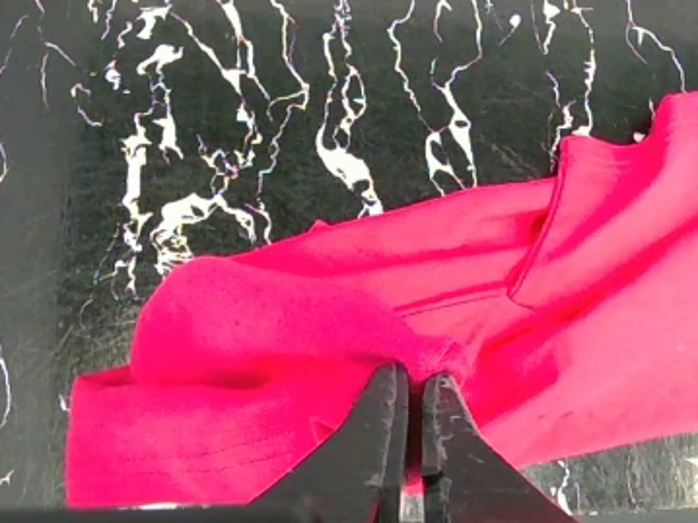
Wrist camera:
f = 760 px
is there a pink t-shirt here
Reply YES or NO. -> YES.
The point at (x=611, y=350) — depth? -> 340 mm.
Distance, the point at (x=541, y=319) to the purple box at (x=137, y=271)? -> I don't see a purple box.
